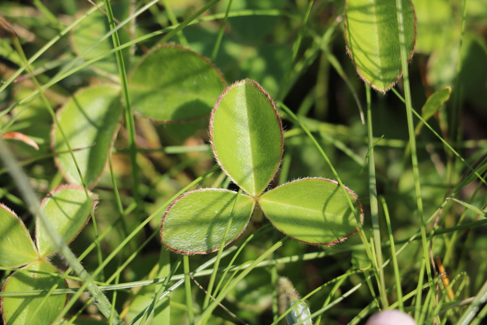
Depth to pixel (438,249), please. Give it in mm. Answer in JSON.
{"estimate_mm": 122}
Check whether the distance from the camera to the thin grass stem at (219,252) exceeds 200 mm. Answer in JSON.
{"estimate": false}
What distance separates pixel (390,9) from the camera, in mm? Answer in JSON.
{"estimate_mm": 108}
Let me check the distance from pixel (438,249) to the thin grass stem at (219,252). Give it in mm. Answer in JSON.
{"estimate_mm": 61}
Give me the depth of pixel (194,98). Give it in mm. Answer in JSON.
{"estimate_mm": 125}
